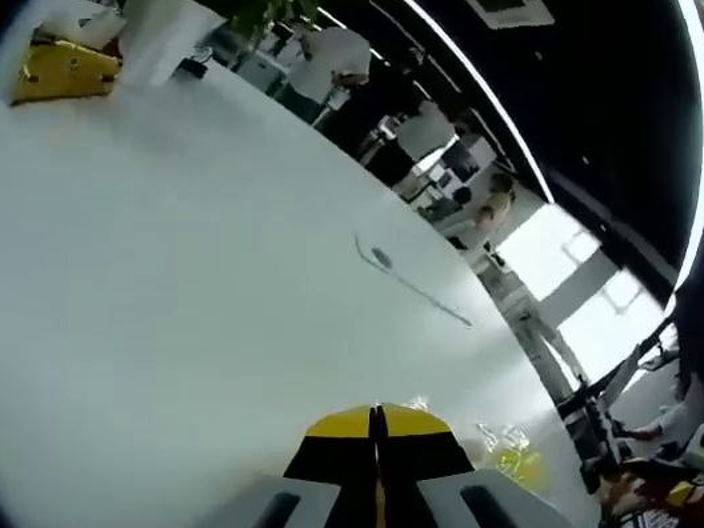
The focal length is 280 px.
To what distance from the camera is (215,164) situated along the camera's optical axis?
0.864 ft

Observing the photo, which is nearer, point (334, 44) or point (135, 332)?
point (135, 332)

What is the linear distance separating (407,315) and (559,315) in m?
5.16

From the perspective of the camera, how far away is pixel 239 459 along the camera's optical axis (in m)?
0.10

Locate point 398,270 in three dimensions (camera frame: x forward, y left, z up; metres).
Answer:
(0.427, -0.070, -0.009)

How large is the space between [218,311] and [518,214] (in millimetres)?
6577

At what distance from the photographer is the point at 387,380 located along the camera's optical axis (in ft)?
0.72

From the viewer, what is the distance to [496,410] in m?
0.32

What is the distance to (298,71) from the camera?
189.7 cm

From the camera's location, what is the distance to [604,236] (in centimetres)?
358.8

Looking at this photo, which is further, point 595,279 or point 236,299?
point 595,279

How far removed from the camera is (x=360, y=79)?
1.89m

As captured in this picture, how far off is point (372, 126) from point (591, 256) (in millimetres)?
4606

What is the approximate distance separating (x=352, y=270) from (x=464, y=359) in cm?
21.3

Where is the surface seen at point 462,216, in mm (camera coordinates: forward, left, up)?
(2234, -920, 407)

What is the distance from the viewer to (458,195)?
307.1 cm

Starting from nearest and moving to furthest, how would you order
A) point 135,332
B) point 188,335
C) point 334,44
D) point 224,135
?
point 135,332
point 188,335
point 224,135
point 334,44

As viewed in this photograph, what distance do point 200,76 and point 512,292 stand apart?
525.4 cm

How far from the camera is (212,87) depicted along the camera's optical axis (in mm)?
435

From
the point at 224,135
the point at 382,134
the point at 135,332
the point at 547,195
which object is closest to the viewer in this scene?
the point at 135,332

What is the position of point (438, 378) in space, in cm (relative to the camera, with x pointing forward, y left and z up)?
(27.9, -9.2, -12.4)

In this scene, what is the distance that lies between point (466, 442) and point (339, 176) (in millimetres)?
541

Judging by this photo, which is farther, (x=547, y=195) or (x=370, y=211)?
(x=547, y=195)
